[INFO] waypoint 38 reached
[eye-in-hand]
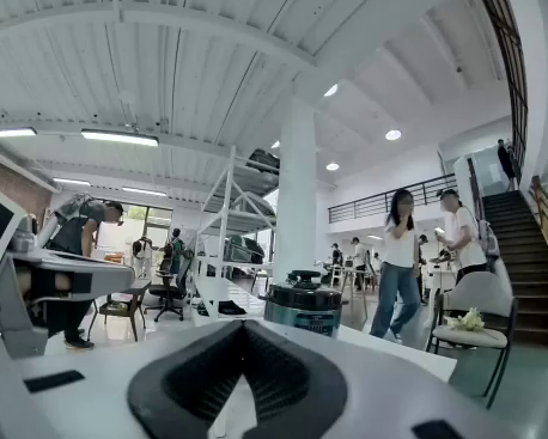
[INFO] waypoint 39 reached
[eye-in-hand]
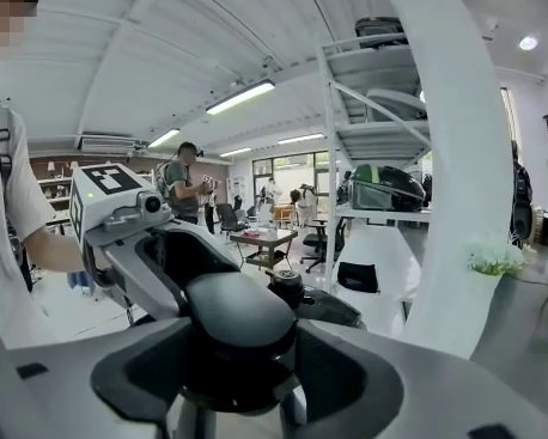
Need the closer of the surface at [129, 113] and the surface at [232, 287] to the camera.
The surface at [232, 287].

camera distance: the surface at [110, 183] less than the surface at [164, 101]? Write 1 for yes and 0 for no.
1

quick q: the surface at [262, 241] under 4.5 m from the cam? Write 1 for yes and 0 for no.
1

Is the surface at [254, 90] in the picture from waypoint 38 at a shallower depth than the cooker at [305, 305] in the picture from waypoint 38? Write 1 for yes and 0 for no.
0

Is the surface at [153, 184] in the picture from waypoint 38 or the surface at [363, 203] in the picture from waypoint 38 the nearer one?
The surface at [153, 184] in the picture from waypoint 38.

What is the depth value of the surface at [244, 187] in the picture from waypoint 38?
2.01 m.

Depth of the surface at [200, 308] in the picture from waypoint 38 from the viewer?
2.33 m.

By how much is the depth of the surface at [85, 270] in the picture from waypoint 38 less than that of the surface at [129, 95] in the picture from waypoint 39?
1.96 m.

